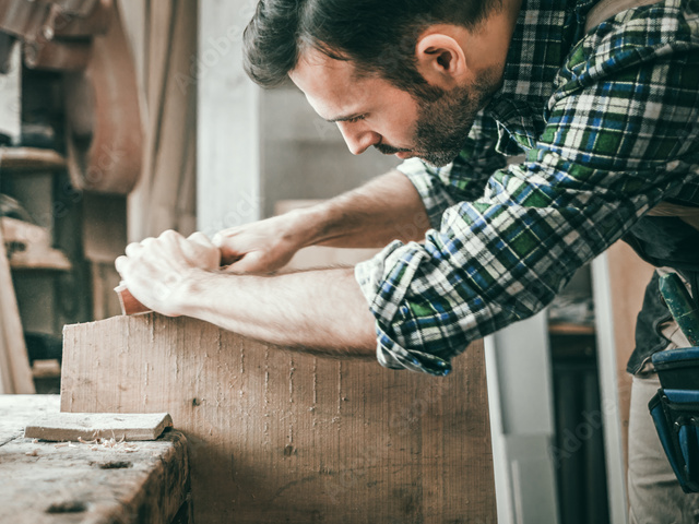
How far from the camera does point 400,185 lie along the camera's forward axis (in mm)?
1412

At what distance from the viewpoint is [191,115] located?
2.21 metres

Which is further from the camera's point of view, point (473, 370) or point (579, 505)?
point (579, 505)

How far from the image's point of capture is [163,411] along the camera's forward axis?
104 cm

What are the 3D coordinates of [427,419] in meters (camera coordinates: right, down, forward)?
(0.12, 0.25, 1.07)

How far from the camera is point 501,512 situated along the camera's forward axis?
200cm

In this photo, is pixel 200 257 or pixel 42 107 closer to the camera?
pixel 200 257

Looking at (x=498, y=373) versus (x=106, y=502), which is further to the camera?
(x=498, y=373)

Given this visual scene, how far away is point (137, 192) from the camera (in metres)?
2.11

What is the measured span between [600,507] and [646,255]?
1.35m

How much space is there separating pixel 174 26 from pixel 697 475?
1.99 metres

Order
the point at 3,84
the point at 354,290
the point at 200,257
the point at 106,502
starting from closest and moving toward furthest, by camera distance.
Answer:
the point at 106,502 < the point at 354,290 < the point at 200,257 < the point at 3,84

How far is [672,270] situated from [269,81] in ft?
2.46

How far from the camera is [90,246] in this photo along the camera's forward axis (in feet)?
6.90

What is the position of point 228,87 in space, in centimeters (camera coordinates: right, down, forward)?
(-40, -57, 210)

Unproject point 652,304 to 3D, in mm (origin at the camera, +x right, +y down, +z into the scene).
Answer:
(628, 87, 1407)

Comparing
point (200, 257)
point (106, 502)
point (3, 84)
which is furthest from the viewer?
point (3, 84)

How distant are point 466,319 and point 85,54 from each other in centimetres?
174

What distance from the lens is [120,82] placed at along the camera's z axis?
207cm

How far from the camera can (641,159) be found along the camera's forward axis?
2.72 ft

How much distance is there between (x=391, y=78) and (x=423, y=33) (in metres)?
0.08

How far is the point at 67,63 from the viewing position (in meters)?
2.05

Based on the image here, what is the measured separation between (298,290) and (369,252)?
1264 mm
